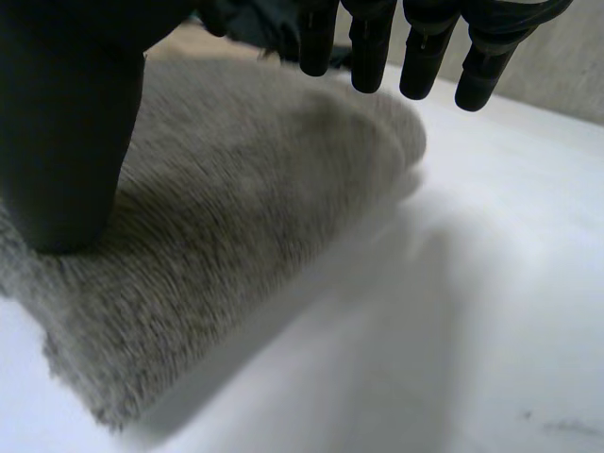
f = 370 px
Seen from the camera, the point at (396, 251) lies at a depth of 19.1 cm.
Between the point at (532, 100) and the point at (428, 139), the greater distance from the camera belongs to the point at (532, 100).
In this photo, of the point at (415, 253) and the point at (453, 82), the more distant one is the point at (453, 82).
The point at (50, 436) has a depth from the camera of 10.9 cm.
